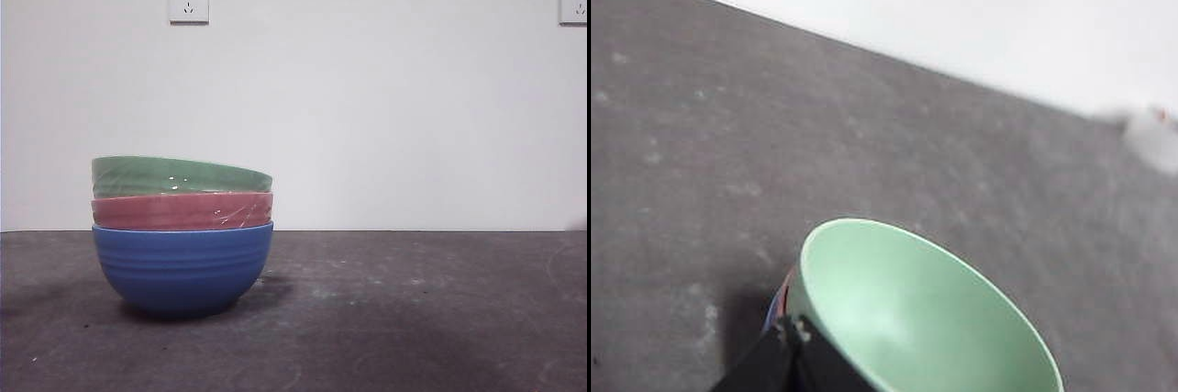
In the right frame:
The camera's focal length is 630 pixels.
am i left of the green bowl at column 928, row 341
Yes.
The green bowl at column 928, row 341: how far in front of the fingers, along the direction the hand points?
About 22.2 cm.
